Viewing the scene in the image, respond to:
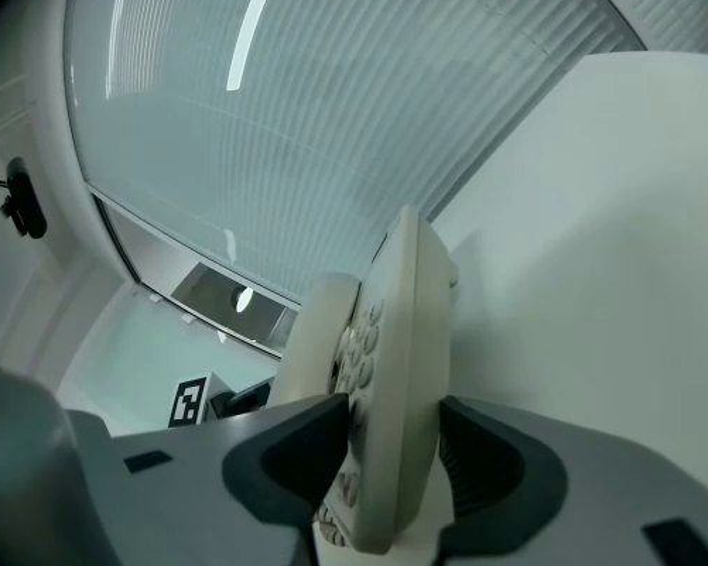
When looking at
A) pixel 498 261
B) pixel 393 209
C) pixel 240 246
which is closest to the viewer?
pixel 498 261

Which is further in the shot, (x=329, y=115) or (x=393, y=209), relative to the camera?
(x=393, y=209)

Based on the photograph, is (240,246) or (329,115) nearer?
(329,115)

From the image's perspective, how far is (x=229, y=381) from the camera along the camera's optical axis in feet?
4.128

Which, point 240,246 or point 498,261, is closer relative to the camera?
point 498,261

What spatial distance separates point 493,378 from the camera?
0.116 metres

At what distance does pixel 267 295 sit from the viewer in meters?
0.778

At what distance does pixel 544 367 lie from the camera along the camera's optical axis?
0.277 ft

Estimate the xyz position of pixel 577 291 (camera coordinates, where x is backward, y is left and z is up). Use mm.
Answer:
(-82, -126, -3)

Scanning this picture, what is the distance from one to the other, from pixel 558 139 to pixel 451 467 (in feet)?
0.949

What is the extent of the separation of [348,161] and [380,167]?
2.54 inches

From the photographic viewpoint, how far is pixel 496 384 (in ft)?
0.366

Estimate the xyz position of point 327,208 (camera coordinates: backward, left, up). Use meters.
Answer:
(-0.482, 0.064, 0.170)

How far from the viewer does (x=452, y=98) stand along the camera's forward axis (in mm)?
252

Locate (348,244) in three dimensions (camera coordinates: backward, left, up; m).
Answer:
(-0.541, 0.015, 0.097)

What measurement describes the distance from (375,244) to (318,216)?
15.1cm

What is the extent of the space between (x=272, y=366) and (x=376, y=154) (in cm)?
144.4

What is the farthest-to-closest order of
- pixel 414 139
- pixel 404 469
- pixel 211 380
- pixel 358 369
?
pixel 414 139, pixel 211 380, pixel 358 369, pixel 404 469

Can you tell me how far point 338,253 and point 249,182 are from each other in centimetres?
28.4

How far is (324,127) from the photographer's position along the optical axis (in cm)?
35.2

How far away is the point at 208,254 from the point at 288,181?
1.611 feet

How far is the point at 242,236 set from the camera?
62.3 cm

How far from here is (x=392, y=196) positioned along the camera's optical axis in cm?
41.6
